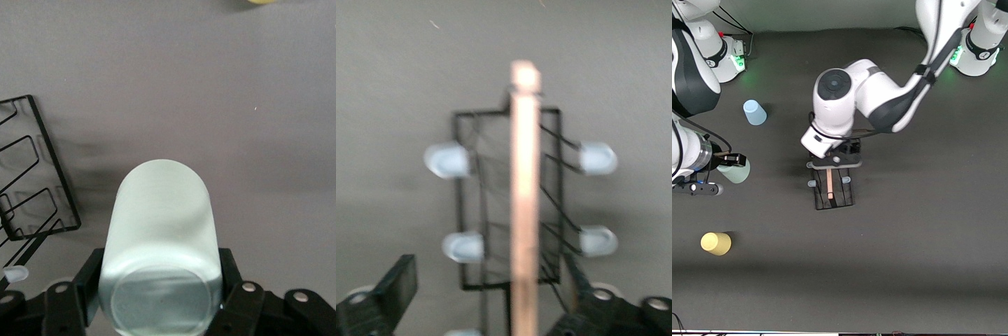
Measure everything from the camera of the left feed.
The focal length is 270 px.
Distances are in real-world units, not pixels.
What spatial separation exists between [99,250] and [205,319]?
2.69 inches

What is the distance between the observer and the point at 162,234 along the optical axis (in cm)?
11.8

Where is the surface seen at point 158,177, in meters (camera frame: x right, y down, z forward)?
(-0.006, 0.006, 0.167)

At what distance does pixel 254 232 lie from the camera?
45.9 cm

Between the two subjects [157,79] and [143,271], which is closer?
[143,271]

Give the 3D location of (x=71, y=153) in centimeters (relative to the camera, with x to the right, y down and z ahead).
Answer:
(-14.8, -2.2, 42.1)

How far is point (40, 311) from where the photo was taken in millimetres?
107

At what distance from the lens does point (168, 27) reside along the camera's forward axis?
0.347 meters

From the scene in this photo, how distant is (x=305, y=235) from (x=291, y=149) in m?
0.163

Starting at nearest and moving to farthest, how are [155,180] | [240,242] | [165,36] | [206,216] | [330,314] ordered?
[330,314], [206,216], [155,180], [165,36], [240,242]

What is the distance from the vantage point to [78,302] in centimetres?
11.0

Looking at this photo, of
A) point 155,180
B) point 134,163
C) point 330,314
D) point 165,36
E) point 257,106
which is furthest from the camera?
point 134,163

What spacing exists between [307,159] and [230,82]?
16.7cm

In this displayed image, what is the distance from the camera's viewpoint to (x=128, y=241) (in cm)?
11.9

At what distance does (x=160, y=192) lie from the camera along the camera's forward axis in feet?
0.497

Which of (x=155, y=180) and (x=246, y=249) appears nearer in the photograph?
(x=155, y=180)

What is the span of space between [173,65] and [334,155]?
27.4 cm

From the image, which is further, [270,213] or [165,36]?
[270,213]

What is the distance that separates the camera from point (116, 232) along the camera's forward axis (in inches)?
5.23

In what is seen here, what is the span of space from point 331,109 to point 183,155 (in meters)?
0.221

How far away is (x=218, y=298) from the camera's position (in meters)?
0.117

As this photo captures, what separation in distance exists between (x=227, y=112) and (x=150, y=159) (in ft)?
0.435

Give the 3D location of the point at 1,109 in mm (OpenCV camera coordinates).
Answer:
(-244, -86, 400)
